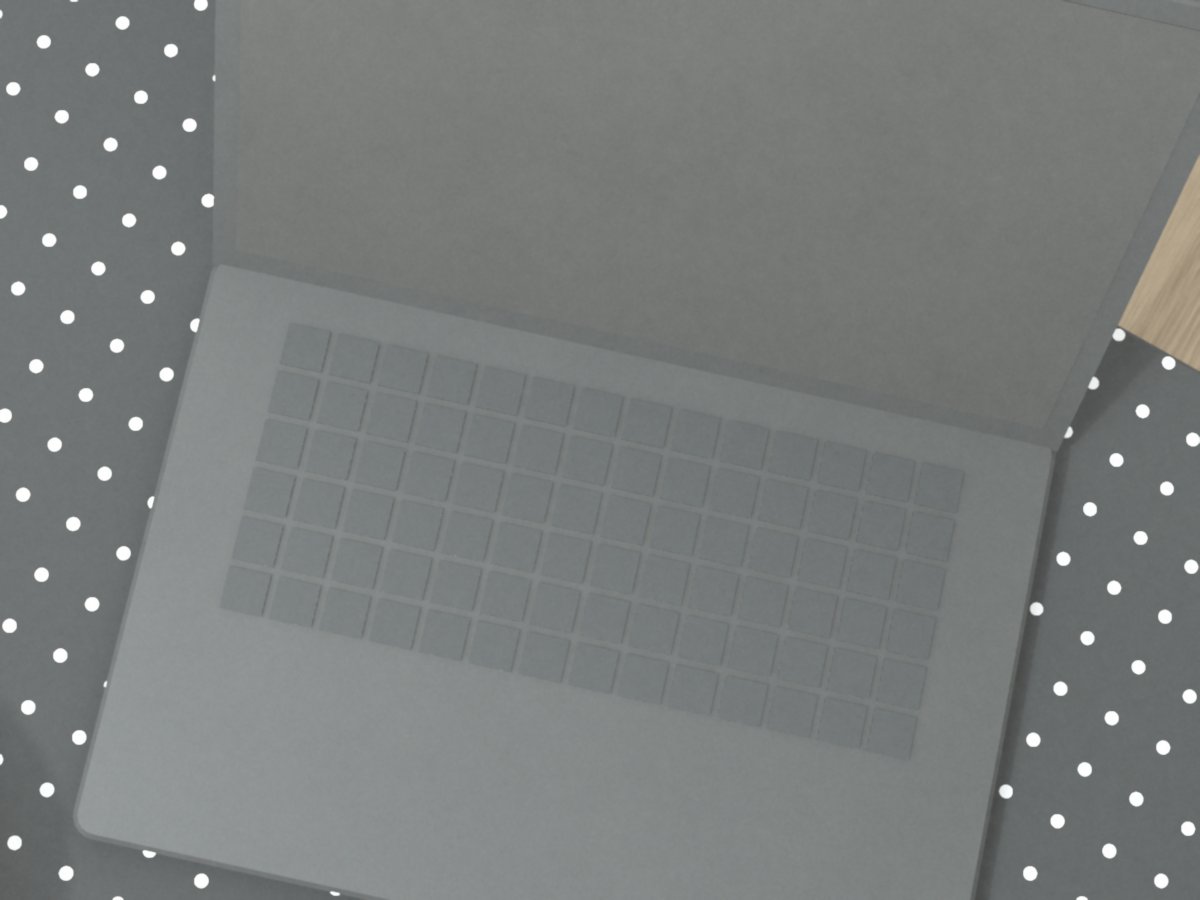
Work out how far the spot at pixel (398, 339) is from the laptop near (627, 437). Round it. Don't use digits.
Four inches.
Taking depth into account, what's the distance between the spot at pixel (799, 887) and the spot at pixel (626, 817)? Round it. Don't use digits.
Three inches.
Does the spot at pixel (772, 361) sit beyond the 75 inches mark from the camera? (yes/no)
No.
how far away is the spot at pixel (71, 560) from the spot at pixel (772, 361)
Round it. Don't use digits.
Eleven inches.
What's the distance to the spot at pixel (799, 887) from the camera position? Round it. Don't use digits.
Thirty inches.
Is the laptop near (627, 437) more than 16 inches from where the picture was taken? (yes/no)
Yes.
How far is the spot at pixel (398, 339) from me, looking through this camera? Round it. Don't use digits.
Thirty-one inches.
The spot at pixel (497, 813) and the spot at pixel (70, 430): distance? Round it. Don't use digits.
Nine inches.
